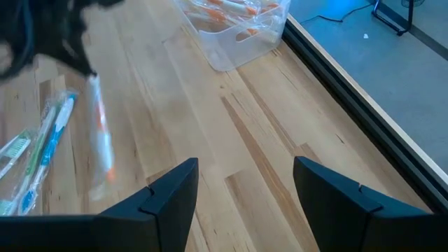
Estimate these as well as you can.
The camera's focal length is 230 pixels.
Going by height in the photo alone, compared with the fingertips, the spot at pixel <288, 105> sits higher.
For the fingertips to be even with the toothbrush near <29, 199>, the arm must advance 0.135 m.
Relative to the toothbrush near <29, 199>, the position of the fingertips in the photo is higher.
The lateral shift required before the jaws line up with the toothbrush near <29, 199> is 0.263 m left.
